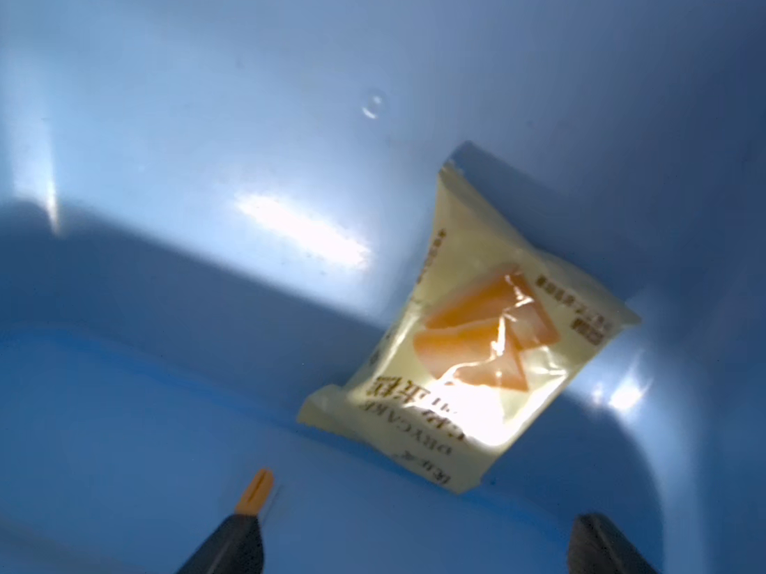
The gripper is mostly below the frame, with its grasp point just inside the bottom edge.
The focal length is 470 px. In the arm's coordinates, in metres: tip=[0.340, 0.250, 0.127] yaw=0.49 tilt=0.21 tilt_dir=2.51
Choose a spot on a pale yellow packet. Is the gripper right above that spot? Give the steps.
Pale yellow packet: at (504, 323)
Spot straight below the gripper: (425, 421)
Error right in the picture ≈ 0.020 m
Error up in the picture ≈ 0.031 m
Picture right, in the arm's axes = (cos(yaw), sin(yaw)) = (cos(0.49), sin(0.49)) = (0.882, 0.471)
Picture up, in the arm's axes = (-sin(yaw), cos(yaw)) = (-0.471, 0.882)
Move = error right * picture right + error up * picture up = 0.020 * (0.882, 0.471) + 0.031 * (-0.471, 0.882) = (0.003, 0.037) m
New position = tip + move = (0.340, 0.250) + (0.003, 0.037) = (0.343, 0.287) m
Length of the move = sqrt(0.003^2 + 0.037^2) = 0.037 m
Lined up (within 0.02 m)? 0.037 >= 0.02, so no
